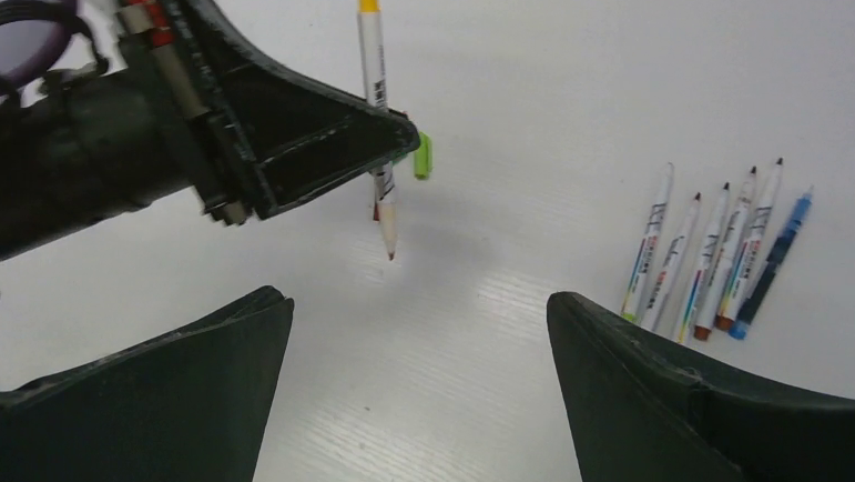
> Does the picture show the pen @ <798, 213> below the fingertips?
no
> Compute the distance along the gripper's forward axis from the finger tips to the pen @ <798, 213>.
about 145 mm
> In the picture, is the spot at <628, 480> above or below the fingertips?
below
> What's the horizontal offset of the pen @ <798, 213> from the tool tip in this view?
right 264 mm
